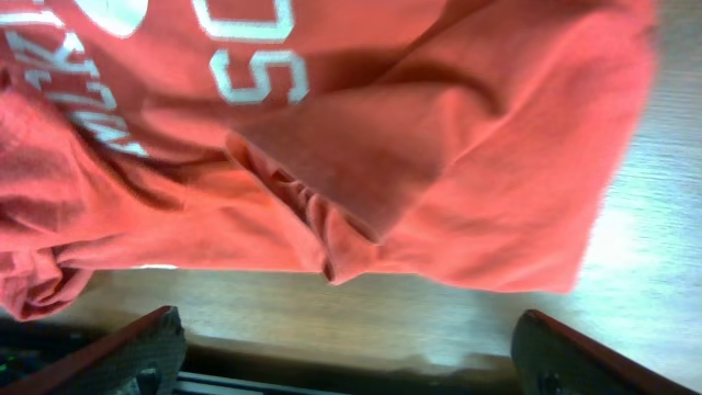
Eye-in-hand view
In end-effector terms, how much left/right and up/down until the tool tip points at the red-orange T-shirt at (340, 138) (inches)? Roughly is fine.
left by 0, up by 1
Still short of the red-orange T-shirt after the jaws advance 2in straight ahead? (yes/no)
yes
